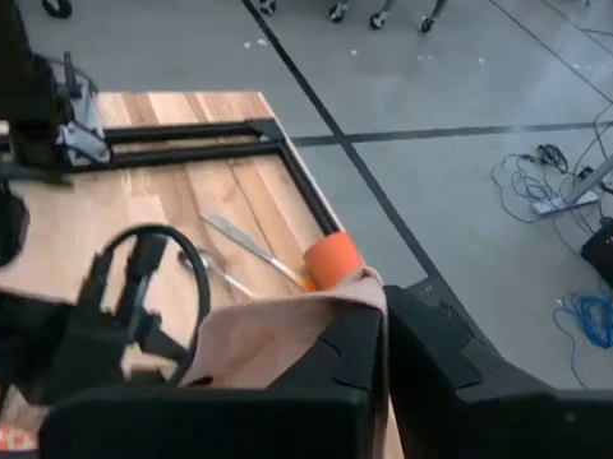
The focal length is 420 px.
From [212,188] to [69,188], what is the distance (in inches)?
7.77

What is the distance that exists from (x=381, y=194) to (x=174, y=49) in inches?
55.02

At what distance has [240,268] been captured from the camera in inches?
23.70

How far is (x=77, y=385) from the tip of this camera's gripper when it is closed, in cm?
25.4

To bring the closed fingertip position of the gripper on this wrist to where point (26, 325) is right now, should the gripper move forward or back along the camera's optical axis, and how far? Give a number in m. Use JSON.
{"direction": "forward", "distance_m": 0.167}

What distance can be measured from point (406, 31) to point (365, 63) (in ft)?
2.930

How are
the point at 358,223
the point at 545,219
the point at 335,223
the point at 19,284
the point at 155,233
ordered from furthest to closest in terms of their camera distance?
the point at 545,219 → the point at 358,223 → the point at 335,223 → the point at 19,284 → the point at 155,233

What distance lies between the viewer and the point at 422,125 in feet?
8.559

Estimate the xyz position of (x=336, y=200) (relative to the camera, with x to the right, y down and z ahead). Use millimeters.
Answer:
(147, -136, 1955)

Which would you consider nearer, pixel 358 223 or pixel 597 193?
pixel 358 223

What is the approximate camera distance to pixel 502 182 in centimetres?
247.8

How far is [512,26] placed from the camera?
4474mm

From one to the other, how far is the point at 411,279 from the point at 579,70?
3.856 m

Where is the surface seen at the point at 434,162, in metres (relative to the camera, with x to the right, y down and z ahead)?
(0.766, -0.398, 2.398)

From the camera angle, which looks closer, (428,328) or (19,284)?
(428,328)

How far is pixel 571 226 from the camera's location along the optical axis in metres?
2.408

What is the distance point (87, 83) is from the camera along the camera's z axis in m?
0.703

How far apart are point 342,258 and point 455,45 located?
3726 mm

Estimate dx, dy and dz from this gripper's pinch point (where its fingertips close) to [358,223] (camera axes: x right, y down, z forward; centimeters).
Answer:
(22.5, -4.6, 179.3)

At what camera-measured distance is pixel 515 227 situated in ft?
7.358

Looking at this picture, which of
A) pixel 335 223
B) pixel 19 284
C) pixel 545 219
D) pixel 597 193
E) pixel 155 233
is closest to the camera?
pixel 155 233

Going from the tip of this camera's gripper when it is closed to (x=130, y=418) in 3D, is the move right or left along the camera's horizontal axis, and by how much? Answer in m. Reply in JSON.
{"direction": "left", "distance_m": 0.034}

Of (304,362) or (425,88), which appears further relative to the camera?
(425,88)

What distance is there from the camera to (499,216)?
2.262 m

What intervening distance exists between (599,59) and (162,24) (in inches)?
188.34

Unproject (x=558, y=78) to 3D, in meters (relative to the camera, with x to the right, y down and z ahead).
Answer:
(2.520, -1.513, 3.904)

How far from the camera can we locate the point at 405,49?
3.259 m
